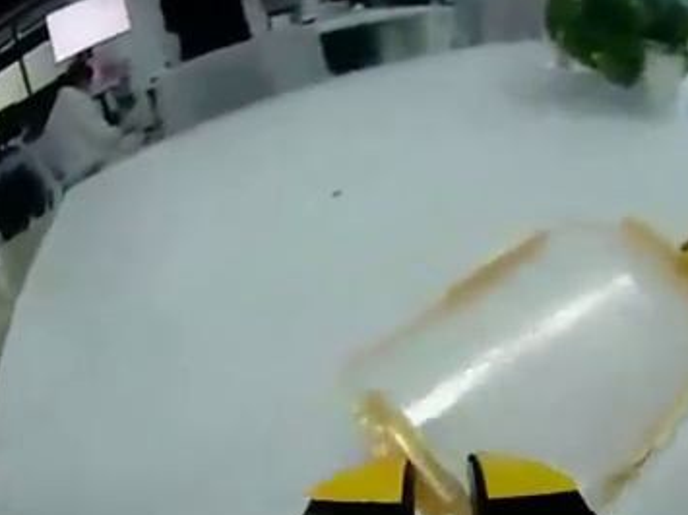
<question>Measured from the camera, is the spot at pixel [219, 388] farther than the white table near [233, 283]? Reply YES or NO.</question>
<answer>NO</answer>
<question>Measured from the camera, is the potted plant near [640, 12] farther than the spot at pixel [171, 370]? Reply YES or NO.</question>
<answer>YES</answer>
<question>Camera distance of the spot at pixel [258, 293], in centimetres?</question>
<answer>36.8 centimetres</answer>
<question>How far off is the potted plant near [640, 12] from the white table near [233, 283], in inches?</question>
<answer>26.2 inches</answer>
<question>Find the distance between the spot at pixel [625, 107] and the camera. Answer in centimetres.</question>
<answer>56.4 centimetres</answer>
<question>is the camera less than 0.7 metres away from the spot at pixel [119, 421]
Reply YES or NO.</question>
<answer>YES</answer>
